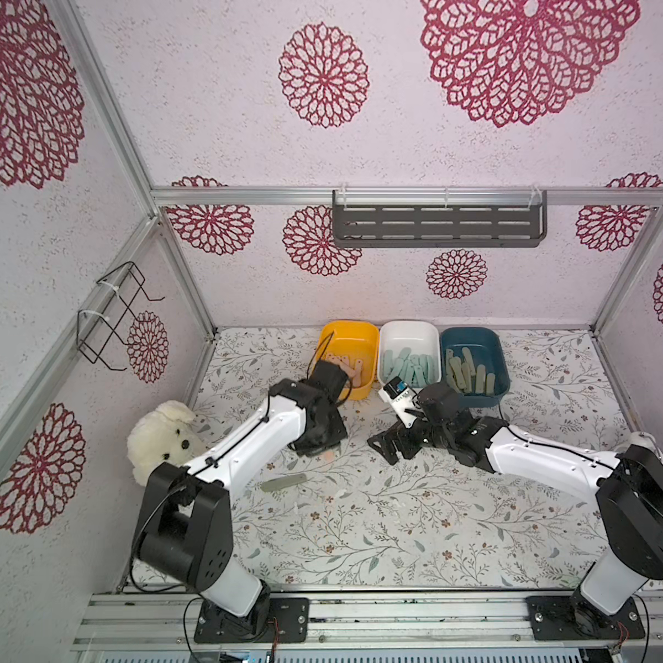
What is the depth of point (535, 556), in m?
0.830
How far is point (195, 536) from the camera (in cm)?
43.8
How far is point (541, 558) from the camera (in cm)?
82.9
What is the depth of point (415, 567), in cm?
81.9
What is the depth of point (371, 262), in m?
1.112
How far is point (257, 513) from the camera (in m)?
0.887
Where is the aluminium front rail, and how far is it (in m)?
(182, 616), 0.709 m
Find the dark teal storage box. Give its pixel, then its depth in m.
(486, 345), 1.163 m
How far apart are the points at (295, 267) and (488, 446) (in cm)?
75.1
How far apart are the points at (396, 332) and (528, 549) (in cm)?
63.0
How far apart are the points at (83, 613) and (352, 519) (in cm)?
52.2
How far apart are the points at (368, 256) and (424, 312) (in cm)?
25.8
